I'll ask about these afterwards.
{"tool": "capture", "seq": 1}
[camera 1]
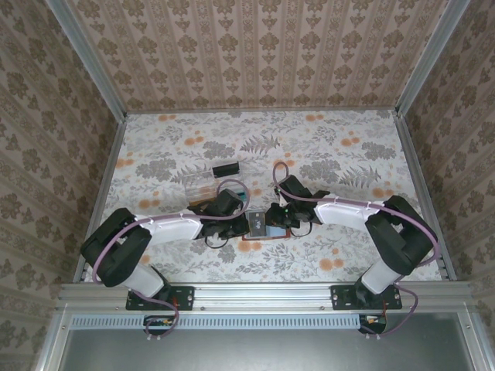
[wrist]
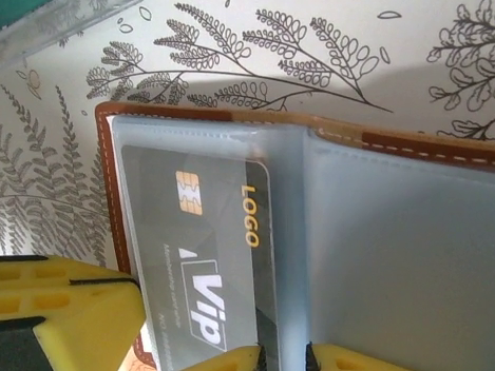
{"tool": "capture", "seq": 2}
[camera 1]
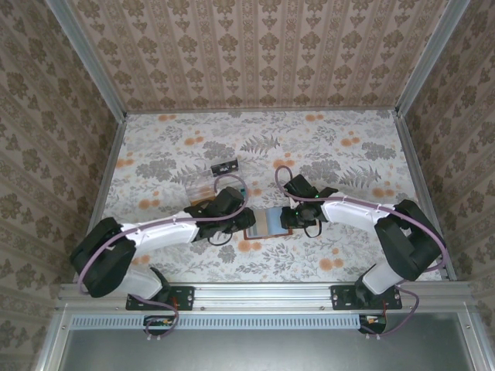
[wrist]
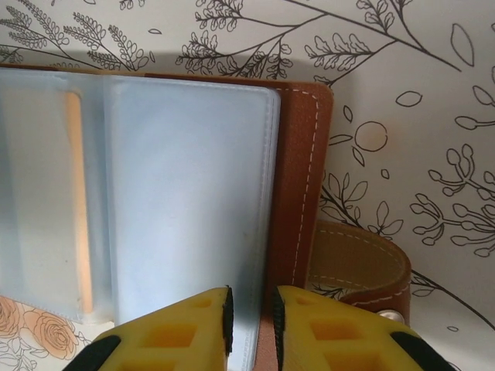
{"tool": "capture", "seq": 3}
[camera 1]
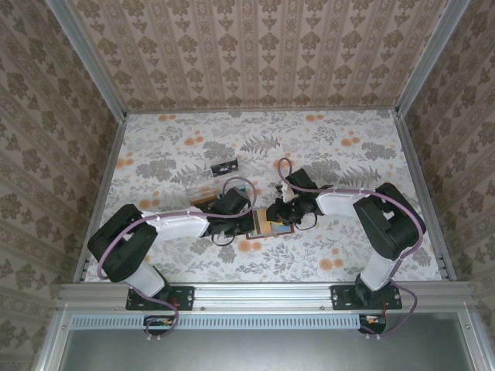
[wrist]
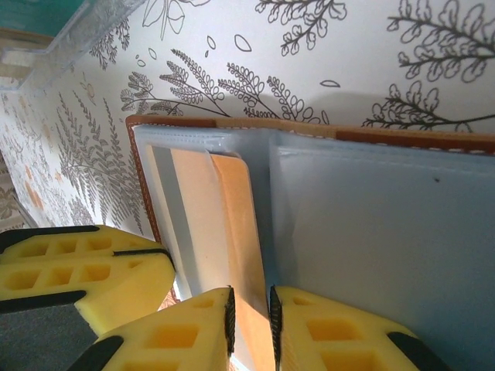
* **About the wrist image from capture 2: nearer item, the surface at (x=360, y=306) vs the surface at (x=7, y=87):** the surface at (x=360, y=306)
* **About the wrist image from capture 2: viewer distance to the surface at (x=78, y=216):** 11.1 cm
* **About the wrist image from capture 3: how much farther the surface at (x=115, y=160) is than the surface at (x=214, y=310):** 10.0 cm
